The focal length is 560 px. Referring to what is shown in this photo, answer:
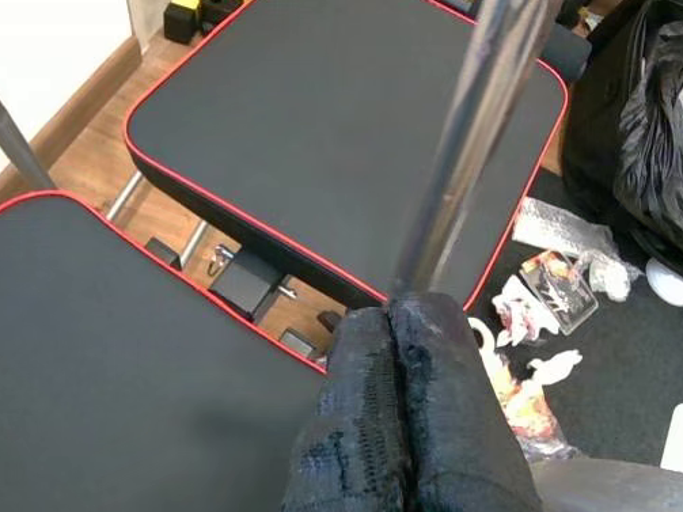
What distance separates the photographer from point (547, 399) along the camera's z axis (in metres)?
0.797

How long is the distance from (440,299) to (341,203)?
28.4 cm

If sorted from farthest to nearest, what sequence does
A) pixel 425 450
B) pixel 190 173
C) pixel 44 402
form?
pixel 190 173
pixel 44 402
pixel 425 450

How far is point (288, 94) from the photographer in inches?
15.79

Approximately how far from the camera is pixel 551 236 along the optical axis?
0.916 meters

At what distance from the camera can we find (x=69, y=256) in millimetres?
316

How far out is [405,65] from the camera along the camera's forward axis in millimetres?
437

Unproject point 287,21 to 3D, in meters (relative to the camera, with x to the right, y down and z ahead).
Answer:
(-0.044, -0.190, 0.435)

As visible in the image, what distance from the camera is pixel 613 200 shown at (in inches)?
34.47

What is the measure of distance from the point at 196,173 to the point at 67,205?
0.257 feet

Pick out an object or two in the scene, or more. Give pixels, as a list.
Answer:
- pole (490, 80)

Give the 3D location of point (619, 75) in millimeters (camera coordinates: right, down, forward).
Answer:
(469, -304, 893)

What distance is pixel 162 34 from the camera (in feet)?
3.332

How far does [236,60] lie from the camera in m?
0.407

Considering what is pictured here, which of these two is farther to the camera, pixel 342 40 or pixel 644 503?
pixel 342 40

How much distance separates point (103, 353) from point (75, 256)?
0.061 meters

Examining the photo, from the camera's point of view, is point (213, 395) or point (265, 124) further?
point (265, 124)

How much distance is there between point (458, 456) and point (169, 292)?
279 mm
